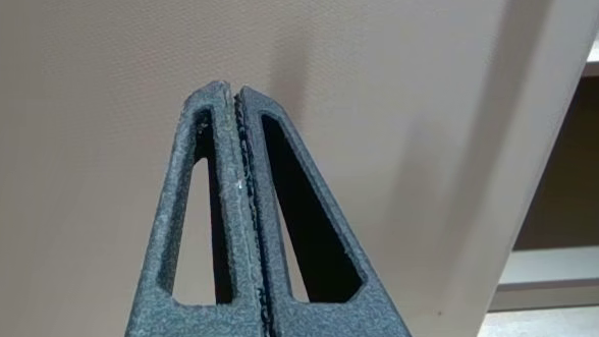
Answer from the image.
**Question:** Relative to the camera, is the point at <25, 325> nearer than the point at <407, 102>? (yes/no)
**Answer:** No

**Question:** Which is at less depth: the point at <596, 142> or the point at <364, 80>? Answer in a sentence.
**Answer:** Between the point at <596, 142> and the point at <364, 80>, the lens is nearest to the point at <364, 80>.

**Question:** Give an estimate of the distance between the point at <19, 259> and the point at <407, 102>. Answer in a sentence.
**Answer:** The 3D distance between the point at <19, 259> and the point at <407, 102> comes to 36.5 cm.

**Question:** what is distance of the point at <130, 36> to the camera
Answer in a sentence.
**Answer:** The z-distance from the camera to the point at <130, 36> is 44.5 cm.

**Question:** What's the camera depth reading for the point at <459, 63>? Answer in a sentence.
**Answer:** By my estimate, the point at <459, 63> is 52.4 cm from the camera.

